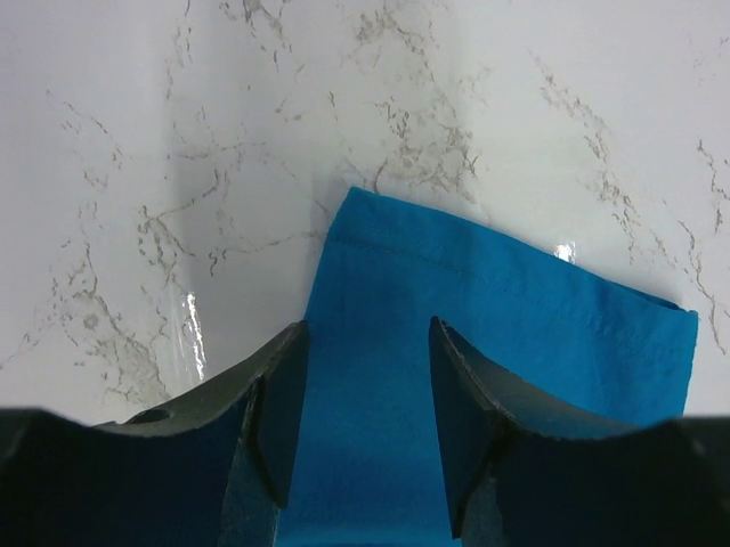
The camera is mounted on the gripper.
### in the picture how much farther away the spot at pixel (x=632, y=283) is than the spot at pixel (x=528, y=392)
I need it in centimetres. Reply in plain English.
It's 9.6 centimeters farther away.

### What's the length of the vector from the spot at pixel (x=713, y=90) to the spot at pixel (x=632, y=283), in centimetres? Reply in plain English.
They're about 8.4 centimeters apart.

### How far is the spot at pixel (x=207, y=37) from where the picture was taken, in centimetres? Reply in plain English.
Its depth is about 13.3 centimeters.

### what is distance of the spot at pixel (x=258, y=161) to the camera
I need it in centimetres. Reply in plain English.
That's 14.2 centimeters.

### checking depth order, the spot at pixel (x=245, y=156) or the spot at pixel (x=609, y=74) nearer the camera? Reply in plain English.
The spot at pixel (x=245, y=156) sits closer.

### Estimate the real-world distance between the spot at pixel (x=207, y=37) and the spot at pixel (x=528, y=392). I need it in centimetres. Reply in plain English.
About 13.3 centimeters.

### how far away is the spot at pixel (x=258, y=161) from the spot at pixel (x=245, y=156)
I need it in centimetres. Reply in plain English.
I'd say 0.4 centimeters.

